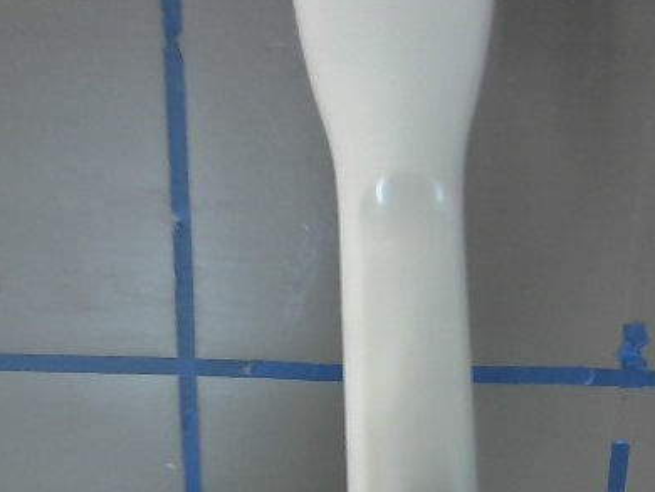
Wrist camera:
Along the camera's viewing axis, the surface at (649,52) is 384 millimeters out.
Looking through the camera, the surface at (503,209) is about 401 millimeters away.
Measured in 3D, the distance from the surface at (304,251) to the surface at (503,209) is 105 millimeters.
Between the surface at (526,5) and the surface at (445,313), the one more in the foreground is the surface at (445,313).
The z-distance from the camera to the surface at (27,81) is 404 millimeters.
